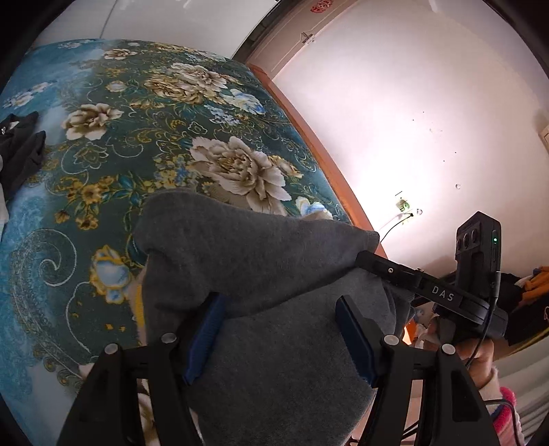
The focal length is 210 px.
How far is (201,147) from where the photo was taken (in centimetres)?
44.8

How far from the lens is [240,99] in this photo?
26.68 inches

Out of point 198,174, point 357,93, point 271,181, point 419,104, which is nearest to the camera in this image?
point 198,174

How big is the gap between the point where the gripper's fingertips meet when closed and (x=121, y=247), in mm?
276

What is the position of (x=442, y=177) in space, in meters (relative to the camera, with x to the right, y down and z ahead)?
(1.314, -0.501, 1.256)

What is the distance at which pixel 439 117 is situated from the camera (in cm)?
111.2

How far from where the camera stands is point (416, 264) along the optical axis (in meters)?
1.57

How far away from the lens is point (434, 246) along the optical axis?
1.43m

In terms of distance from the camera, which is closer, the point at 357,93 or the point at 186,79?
the point at 186,79

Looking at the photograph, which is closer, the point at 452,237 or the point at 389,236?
the point at 452,237

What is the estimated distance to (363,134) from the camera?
5.394ft

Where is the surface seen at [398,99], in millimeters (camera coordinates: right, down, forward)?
(1042, -1214, 1307)

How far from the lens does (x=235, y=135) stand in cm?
54.6

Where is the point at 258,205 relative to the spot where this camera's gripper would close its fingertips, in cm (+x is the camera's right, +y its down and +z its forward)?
(-4.2, -11.2, 33.4)

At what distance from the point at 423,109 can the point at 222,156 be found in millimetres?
1750

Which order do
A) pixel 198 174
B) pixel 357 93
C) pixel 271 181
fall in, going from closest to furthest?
pixel 198 174, pixel 271 181, pixel 357 93

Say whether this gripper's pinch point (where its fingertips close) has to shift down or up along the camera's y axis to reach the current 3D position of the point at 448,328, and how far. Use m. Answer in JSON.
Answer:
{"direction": "down", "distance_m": 0.045}

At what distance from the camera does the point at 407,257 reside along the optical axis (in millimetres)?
1621

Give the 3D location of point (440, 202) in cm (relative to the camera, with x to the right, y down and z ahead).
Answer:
(131.1, -30.2, 131.8)

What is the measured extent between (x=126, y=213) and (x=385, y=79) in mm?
2128

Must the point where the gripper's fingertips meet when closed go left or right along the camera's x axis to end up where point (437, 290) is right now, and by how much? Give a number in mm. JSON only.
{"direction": "right", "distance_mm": 113}

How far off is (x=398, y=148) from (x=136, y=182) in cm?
184.1

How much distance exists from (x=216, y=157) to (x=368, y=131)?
169.0 centimetres

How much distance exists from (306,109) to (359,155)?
861 mm

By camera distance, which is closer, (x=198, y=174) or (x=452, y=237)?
(x=198, y=174)

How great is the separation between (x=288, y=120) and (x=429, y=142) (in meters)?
1.27

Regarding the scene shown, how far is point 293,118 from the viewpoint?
0.88 metres
